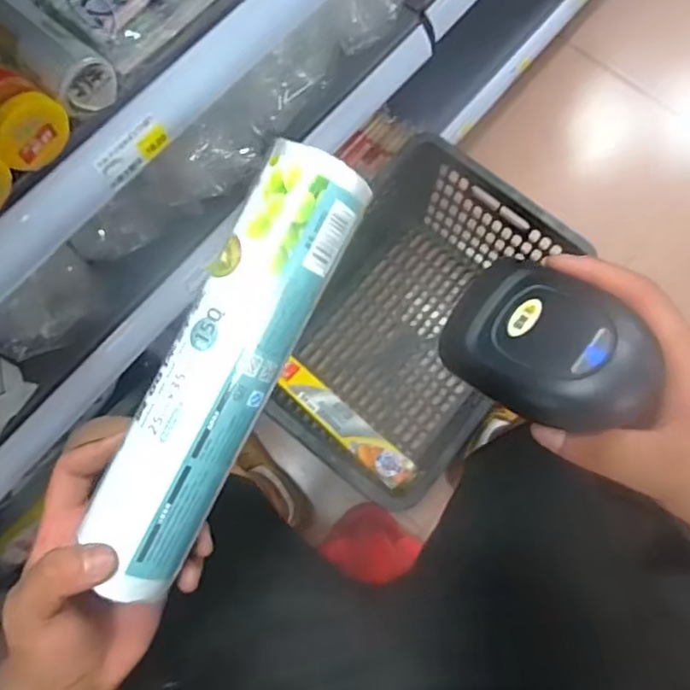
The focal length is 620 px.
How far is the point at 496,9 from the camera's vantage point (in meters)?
1.19

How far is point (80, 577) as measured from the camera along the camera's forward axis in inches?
12.13

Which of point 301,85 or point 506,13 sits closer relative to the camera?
point 301,85

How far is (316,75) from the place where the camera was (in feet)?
2.36

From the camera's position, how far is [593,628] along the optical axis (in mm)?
476

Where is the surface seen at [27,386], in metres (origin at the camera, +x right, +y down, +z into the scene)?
(-0.330, 0.043, 0.640)

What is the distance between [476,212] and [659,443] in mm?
792

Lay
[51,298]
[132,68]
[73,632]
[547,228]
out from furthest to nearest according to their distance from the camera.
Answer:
[547,228]
[51,298]
[132,68]
[73,632]

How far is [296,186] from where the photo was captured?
0.32 meters

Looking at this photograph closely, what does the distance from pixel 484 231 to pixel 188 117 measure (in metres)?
0.68

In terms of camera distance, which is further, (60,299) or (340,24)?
(340,24)

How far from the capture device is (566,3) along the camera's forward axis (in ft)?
3.71

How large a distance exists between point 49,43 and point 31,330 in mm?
313

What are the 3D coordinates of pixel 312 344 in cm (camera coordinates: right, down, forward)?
(-6.1, -0.1, 114.5)

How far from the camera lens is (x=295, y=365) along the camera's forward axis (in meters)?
1.00

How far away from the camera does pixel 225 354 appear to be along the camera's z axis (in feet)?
1.06

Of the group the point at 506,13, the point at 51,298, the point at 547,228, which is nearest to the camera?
the point at 51,298

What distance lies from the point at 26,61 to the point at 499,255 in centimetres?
81.5

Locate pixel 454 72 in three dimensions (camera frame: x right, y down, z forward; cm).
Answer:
(22.2, -55.3, 124.8)

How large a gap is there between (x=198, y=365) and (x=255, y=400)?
3.6 centimetres

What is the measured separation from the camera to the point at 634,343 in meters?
0.27

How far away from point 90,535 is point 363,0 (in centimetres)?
65.6
